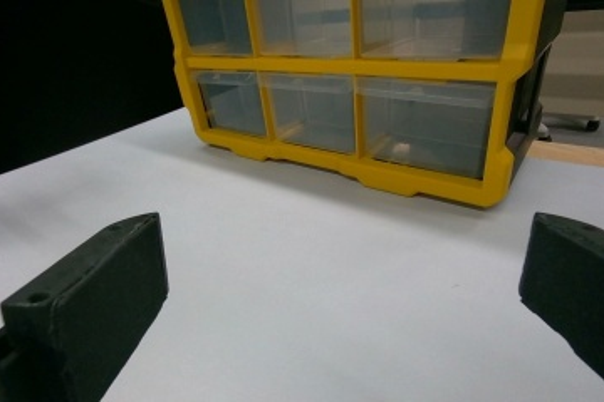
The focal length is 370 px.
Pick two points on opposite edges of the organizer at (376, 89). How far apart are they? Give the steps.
Physical size ≈ 40.1 cm
Edge pixels: (185, 103), (537, 103)
Apparent size = 537 − 185 = 352 px
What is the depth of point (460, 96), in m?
0.269
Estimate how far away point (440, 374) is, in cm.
18.7
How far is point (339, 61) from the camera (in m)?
0.322
